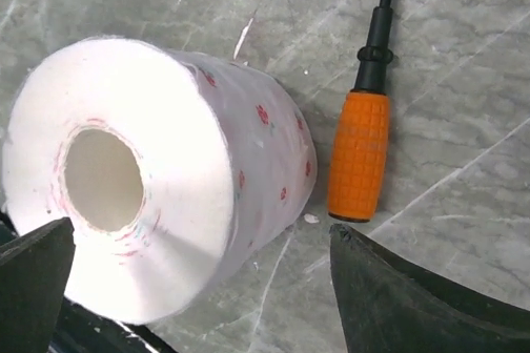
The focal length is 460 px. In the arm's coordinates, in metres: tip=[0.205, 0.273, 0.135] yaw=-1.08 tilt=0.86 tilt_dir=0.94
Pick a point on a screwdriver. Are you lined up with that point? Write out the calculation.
Screwdriver: pixel (363, 123)
Spot straight below the gripper: (211, 224)
Error right in the picture ≈ 0.034 m
Error up in the picture ≈ 0.034 m
Picture right, in the arm's axes = (cos(yaw), sin(yaw)) = (cos(-1.08), sin(-1.08)) = (0.471, -0.882)
Picture up, in the arm's axes = (-sin(yaw), cos(yaw)) = (0.882, 0.471)
Move = error right × picture right + error up × picture up = 0.034 × (0.471, -0.882) + 0.034 × (0.882, 0.471) = (0.046, -0.014) m
Target = tip + move = (0.205, 0.273) + (0.046, -0.014) = (0.251, 0.259) m
Distance to move = √(0.046² + (-0.014)²) = 0.048 m
Lined up (within 0.02 m)? 0.048 ≥ 0.02, so no
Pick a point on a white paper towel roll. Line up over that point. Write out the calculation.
White paper towel roll: pixel (159, 149)
Spot straight below the gripper: (211, 224)
Error right in the picture ≈ -0.020 m
Error up in the picture ≈ 0.026 m
Picture right, in the arm's axes = (cos(yaw), sin(yaw)) = (cos(-1.08), sin(-1.08)) = (0.471, -0.882)
Picture up, in the arm's axes = (-sin(yaw), cos(yaw)) = (0.882, 0.471)
Move = error right × picture right + error up × picture up = -0.020 × (0.471, -0.882) + 0.026 × (0.882, 0.471) = (0.014, 0.030) m
Target = tip + move = (0.205, 0.273) + (0.014, 0.030) = (0.219, 0.303) m
Distance to move = √(0.014² + 0.030²) = 0.033 m
Already lined up (within 0.02 m)? 0.033 ≥ 0.02, so no
